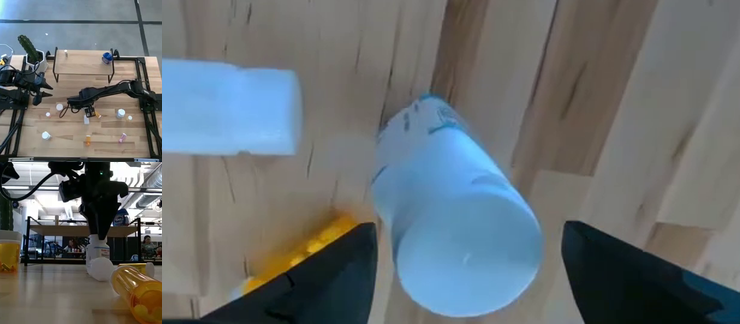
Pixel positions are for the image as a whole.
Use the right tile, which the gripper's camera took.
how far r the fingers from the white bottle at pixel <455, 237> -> About 1.7 cm
